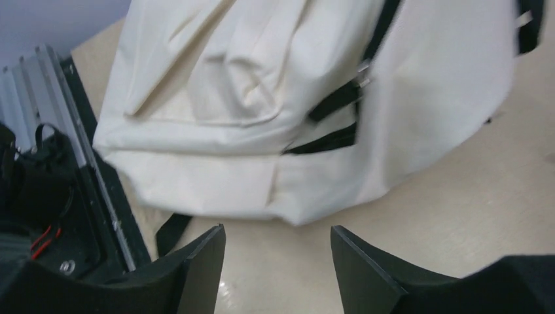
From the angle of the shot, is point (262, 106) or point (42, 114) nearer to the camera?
point (262, 106)

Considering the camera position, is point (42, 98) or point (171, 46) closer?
point (171, 46)

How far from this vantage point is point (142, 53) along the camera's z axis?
28.6cm

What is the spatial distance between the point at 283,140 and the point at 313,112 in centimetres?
3.2

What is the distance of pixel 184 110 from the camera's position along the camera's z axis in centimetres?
26.4

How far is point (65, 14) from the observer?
0.439m

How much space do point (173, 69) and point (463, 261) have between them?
313 millimetres

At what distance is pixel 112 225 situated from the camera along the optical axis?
1.044 feet

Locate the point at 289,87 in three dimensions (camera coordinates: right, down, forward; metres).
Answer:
(0.005, -0.053, 0.204)

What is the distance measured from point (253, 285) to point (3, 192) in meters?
0.246

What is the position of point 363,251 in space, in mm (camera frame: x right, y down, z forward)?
(28, 32, 98)

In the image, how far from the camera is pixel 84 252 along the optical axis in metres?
0.299

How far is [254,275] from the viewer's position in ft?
0.874

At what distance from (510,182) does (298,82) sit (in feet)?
0.702

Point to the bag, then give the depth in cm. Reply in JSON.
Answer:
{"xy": [275, 118], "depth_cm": 21.2}

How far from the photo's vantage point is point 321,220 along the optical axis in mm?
274

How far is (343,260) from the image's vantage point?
0.374ft

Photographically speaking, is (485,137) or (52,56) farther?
(52,56)
